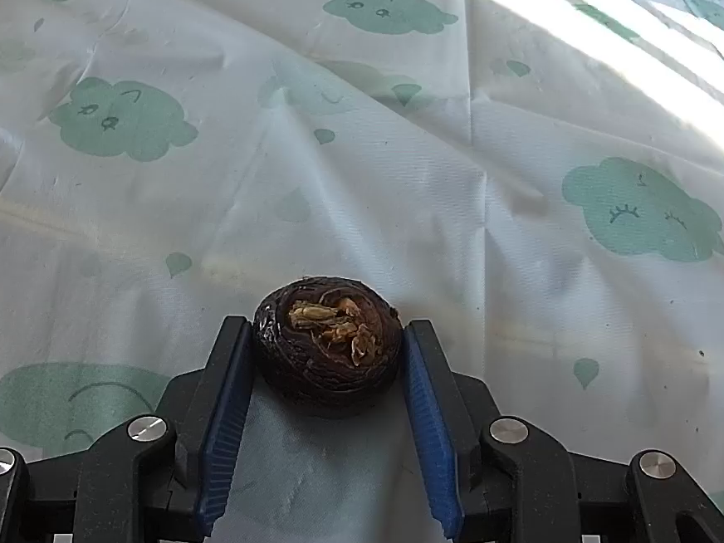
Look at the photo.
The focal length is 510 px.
Input: Find the true width of the dark brown wrinkled fruit at x=329, y=340. In m, please.
Output: 0.032 metres
Input: Need the farther of the dark brown wrinkled fruit at x=329, y=340 and the cloth at x=656, y=209 from the camera.
Output: the cloth
